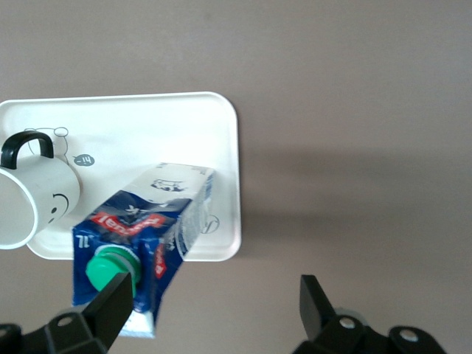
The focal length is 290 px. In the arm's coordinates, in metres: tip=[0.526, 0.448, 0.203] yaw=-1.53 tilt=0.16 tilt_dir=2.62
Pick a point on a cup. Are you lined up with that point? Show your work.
Cup: at (33, 199)
Spot straight below the gripper: (241, 185)
Error right in the picture ≈ -0.212 m
Error up in the picture ≈ 0.008 m (as if seen from straight overhead; perspective puts the point's pixel below the landing spot)
Picture right, in the arm's axes = (cos(yaw), sin(yaw)) = (cos(-1.53), sin(-1.53)) = (0.041, -0.999)
Picture up, in the arm's axes = (-sin(yaw), cos(yaw)) = (0.999, 0.041)
Move = error right × picture right + error up × picture up = -0.212 × (0.041, -0.999) + 0.008 × (0.999, 0.041) = (-0.001, 0.212) m
New position = tip + move = (0.526, 0.448) + (-0.001, 0.212) = (0.525, 0.660) m
Length of the move = √((-0.001)² + 0.212²) = 0.212 m
Lined up (within 0.02 m)? 0.212 ≥ 0.02, so no
